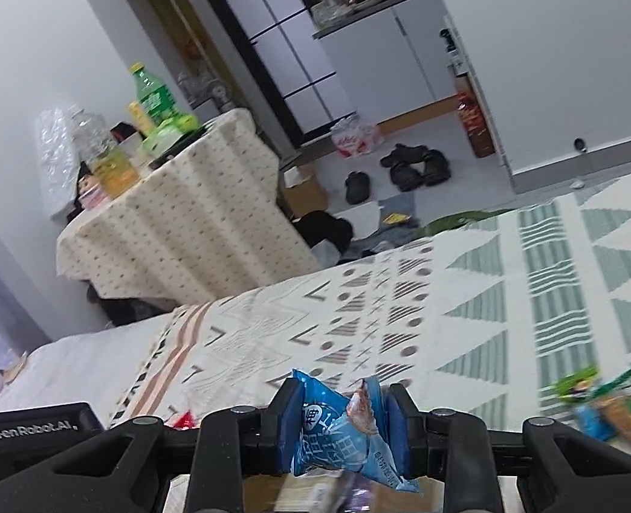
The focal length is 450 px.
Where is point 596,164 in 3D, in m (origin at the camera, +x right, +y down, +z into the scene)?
(0.935, -0.325, 1.277)

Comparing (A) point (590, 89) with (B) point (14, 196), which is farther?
(B) point (14, 196)

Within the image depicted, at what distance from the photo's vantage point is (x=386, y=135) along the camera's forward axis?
8.690 feet

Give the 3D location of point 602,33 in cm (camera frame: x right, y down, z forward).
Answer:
(87.3, -71.3, 106.3)

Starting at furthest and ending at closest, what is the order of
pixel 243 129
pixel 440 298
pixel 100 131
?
pixel 243 129 > pixel 100 131 > pixel 440 298

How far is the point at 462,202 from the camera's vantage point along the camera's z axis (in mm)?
1590

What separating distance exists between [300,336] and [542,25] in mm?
1208

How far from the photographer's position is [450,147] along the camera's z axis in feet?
6.672

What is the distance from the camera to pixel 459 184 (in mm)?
1707

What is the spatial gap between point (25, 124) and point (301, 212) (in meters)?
1.335

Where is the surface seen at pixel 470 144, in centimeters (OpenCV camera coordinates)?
(64.9, -48.0, 179.0)

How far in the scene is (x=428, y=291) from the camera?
525 mm

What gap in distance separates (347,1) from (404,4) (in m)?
0.417

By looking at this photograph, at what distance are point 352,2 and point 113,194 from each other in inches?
85.94

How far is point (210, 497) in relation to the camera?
0.061 m

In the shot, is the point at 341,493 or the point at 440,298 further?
the point at 440,298

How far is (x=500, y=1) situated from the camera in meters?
1.124

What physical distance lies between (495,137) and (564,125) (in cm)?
30.0

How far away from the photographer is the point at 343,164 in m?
2.566

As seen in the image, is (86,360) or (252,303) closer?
(252,303)

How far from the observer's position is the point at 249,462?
0.088 m

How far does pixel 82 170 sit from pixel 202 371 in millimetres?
1336

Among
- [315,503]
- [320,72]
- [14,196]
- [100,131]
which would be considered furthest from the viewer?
[320,72]
